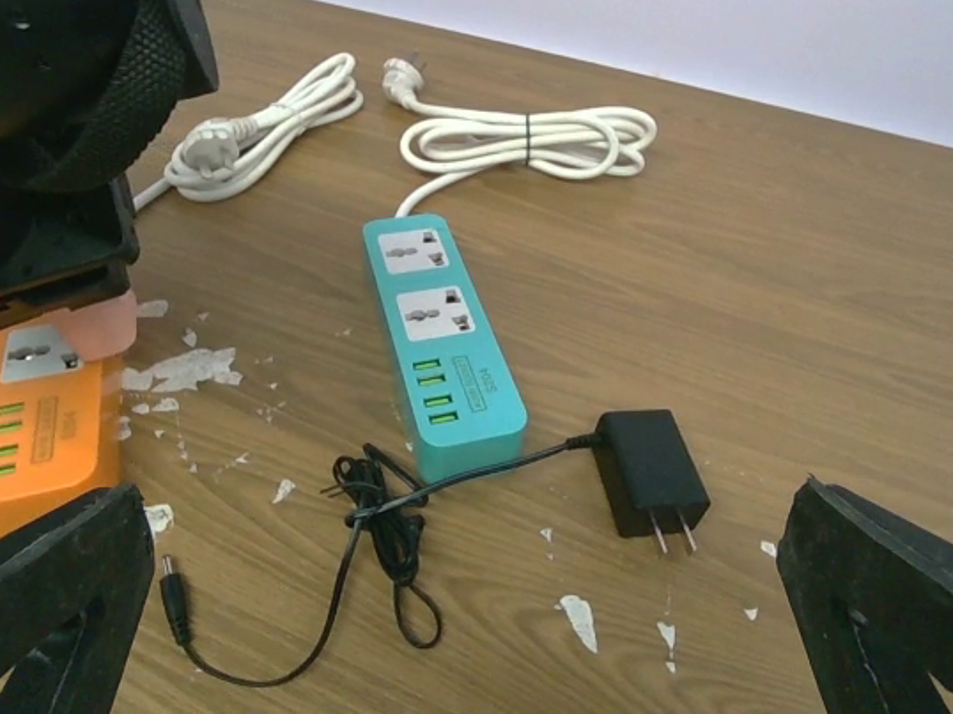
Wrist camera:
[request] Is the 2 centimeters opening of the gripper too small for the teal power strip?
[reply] Yes
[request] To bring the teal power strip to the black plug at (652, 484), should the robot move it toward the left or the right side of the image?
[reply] Right
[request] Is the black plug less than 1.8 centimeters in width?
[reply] No
